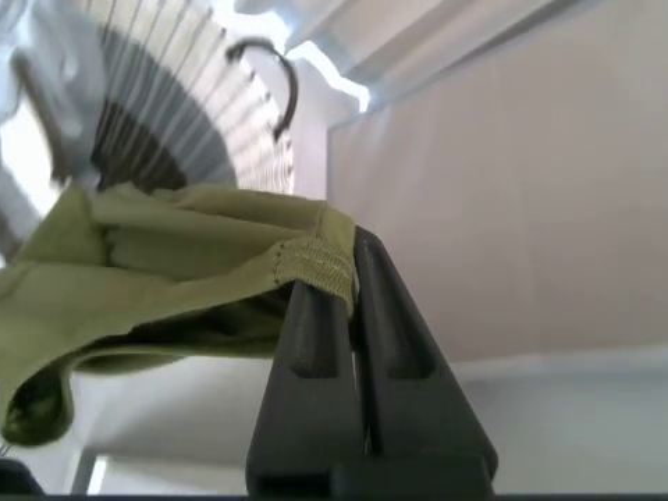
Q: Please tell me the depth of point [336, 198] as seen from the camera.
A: 52.9 in
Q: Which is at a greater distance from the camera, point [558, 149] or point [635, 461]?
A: point [558, 149]
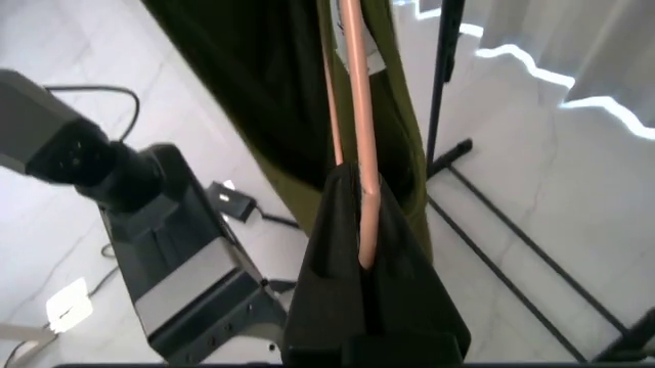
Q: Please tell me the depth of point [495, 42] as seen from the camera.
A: 54.1 in
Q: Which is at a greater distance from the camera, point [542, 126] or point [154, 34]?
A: point [154, 34]
